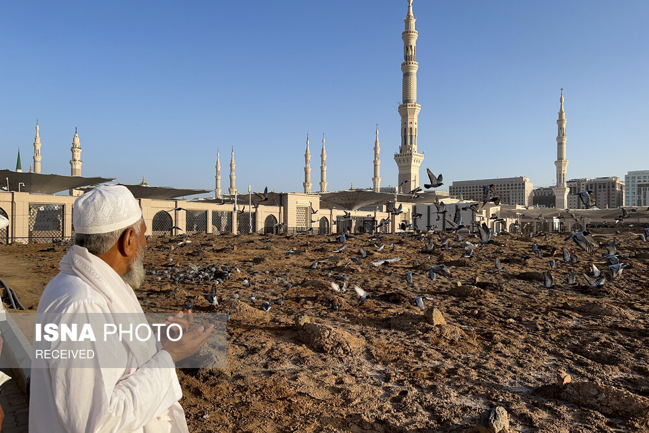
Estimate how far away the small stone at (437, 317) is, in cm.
579.7
